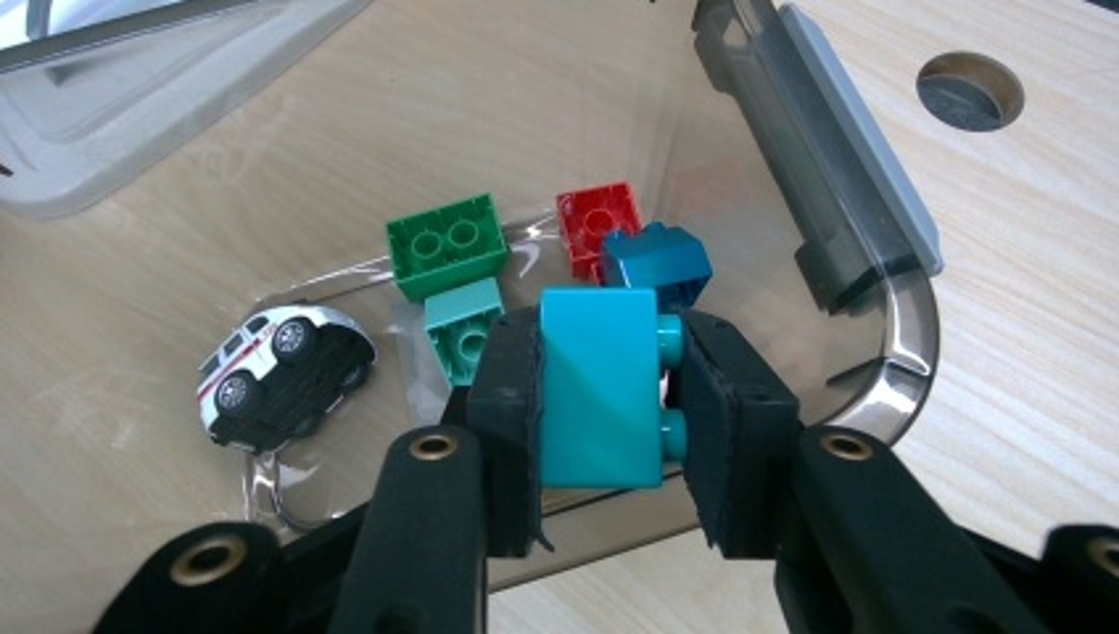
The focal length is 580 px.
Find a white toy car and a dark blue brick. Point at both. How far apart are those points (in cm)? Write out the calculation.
White toy car: at (275, 365), depth ≈ 20.8 cm
Dark blue brick: at (658, 260), depth ≈ 20.3 cm
Gap in the image plane ≈ 14.3 cm
Depth gap = 20.8 - 20.3 = 0.5 cm
Distance = √(gap in the image plane² + depth gap²) = √(14.3² + 0.5²) = 14.3 cm
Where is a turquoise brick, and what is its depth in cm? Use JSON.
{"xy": [600, 389], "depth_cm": 9.2}
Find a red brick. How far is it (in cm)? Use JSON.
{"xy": [600, 223], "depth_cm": 24.2}
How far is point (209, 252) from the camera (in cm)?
28.2
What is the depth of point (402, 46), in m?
0.319
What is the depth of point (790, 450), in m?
0.073
